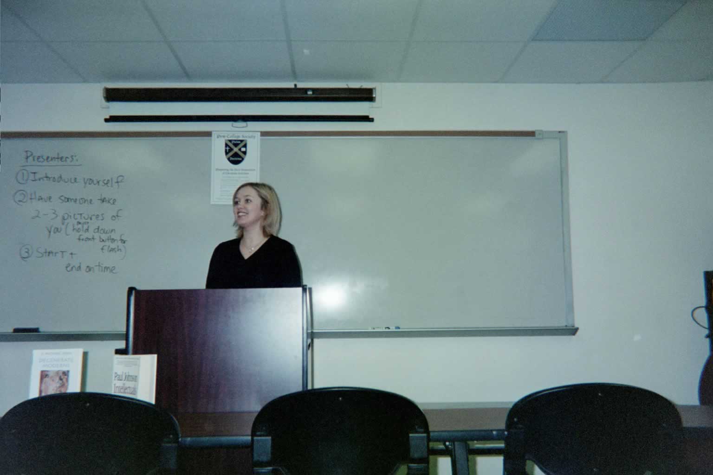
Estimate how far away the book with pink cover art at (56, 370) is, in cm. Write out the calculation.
Endpoints: (30, 373), (83, 373)
True size ≈ 15.5 cm
Apparent size = 83 - 30 = 53 px
Focal length ≈ 470 px
Depth = focal length · true size / apparent size = 470 · 15.5 / 53 = 137.5 cm
